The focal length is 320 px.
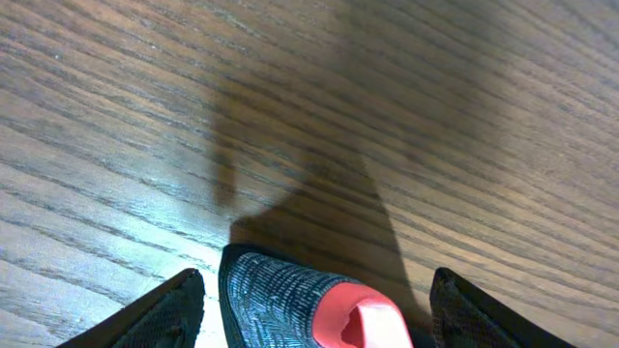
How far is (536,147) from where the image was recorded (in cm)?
14.2

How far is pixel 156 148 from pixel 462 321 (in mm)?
110

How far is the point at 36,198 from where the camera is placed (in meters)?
0.11

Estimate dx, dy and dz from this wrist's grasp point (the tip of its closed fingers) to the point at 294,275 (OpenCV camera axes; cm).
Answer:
(-0.5, -0.2, 0.4)

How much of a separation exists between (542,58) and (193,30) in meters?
0.14

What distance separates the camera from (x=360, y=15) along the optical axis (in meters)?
0.12

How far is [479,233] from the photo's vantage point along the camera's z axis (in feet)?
0.47

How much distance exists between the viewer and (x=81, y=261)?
0.383 ft

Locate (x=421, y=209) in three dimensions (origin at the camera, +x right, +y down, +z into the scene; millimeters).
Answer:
(48, 15, 137)

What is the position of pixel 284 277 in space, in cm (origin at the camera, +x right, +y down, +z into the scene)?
(-0.9, 3.3, 9.9)

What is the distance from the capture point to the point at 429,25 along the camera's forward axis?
0.12 m

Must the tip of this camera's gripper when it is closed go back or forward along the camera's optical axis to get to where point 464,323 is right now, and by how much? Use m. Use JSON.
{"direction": "back", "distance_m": 0.024}

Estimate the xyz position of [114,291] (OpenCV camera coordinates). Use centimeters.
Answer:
(-7.7, 4.5, 12.1)

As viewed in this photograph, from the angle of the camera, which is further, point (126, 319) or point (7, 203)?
point (7, 203)

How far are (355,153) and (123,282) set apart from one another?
0.342ft

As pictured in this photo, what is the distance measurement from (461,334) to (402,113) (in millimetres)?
83

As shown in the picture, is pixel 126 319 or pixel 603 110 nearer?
pixel 126 319

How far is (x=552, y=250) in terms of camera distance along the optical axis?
6.06 inches

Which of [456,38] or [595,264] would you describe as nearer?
[456,38]

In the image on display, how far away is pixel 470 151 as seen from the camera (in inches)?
5.36

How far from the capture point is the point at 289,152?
0.403ft

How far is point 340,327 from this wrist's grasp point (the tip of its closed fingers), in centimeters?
1.6

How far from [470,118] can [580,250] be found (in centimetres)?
9.6

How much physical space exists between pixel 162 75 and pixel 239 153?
3.8 cm

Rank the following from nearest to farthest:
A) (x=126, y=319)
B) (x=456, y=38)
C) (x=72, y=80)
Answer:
(x=126, y=319)
(x=72, y=80)
(x=456, y=38)

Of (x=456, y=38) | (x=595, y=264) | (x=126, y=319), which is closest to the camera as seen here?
(x=126, y=319)

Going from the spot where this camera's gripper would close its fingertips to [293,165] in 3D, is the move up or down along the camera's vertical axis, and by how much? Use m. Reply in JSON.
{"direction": "up", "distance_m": 0.037}
